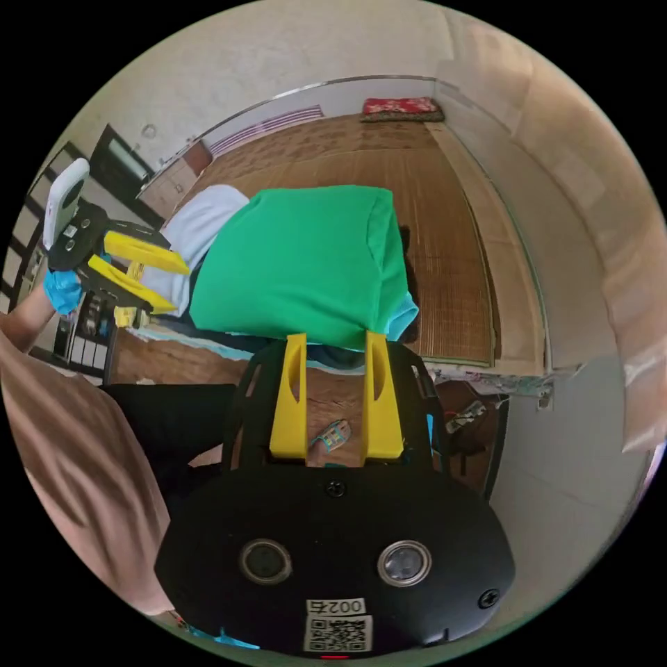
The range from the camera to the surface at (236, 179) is 89.3cm.
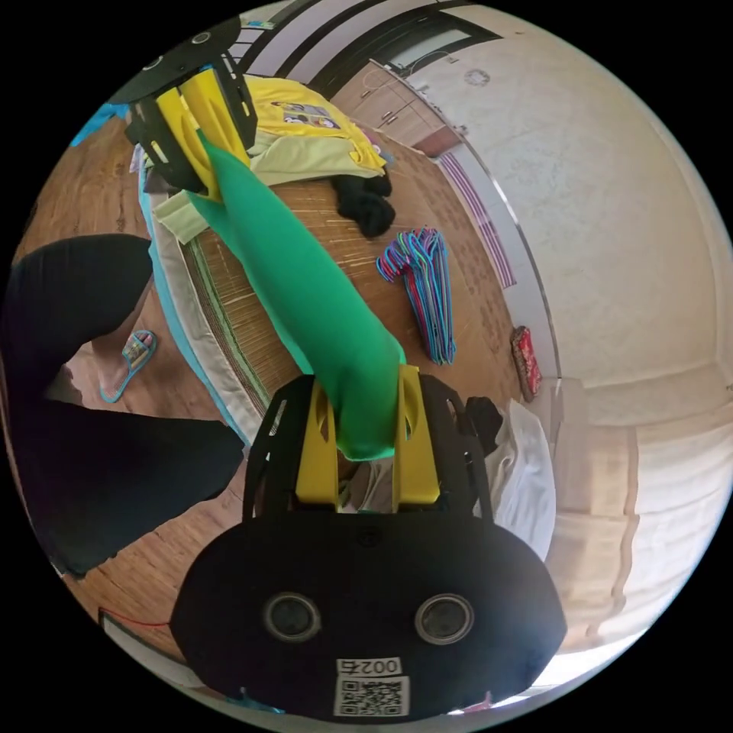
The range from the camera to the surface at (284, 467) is 6.5cm.
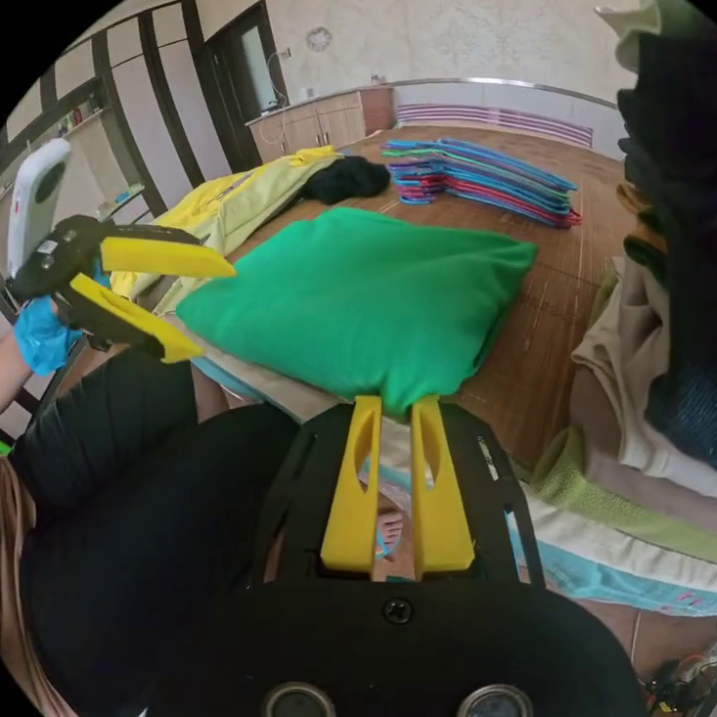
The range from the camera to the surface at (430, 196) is 56.4cm.
